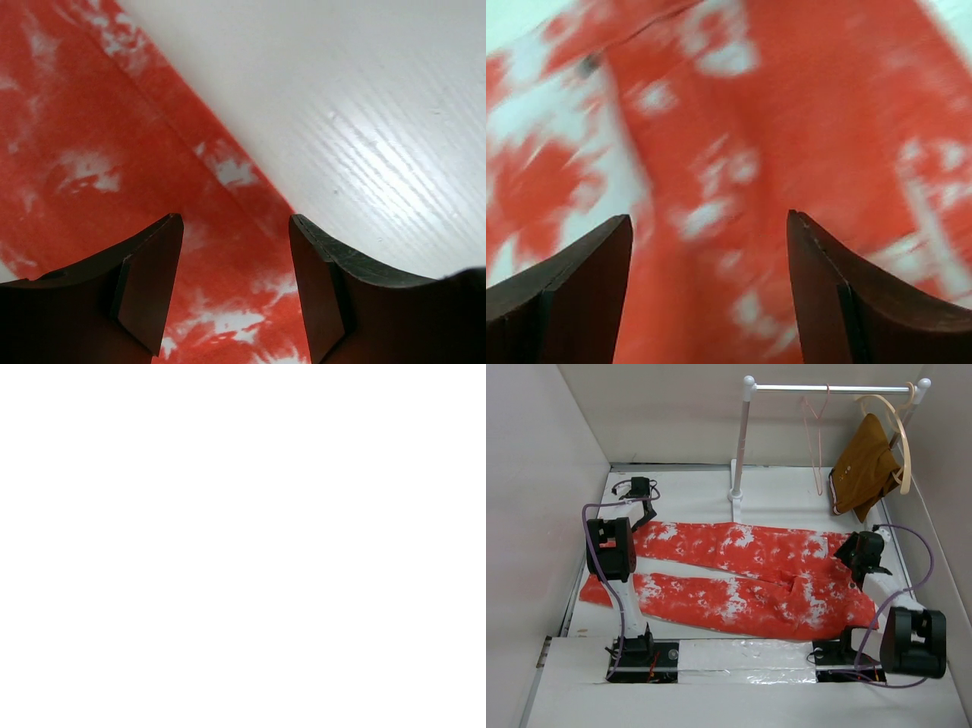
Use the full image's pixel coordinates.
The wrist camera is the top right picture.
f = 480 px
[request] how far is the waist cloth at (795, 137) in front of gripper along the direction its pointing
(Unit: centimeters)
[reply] 4.3 centimetres.
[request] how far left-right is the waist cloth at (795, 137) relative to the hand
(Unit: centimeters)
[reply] 3.2 centimetres right.
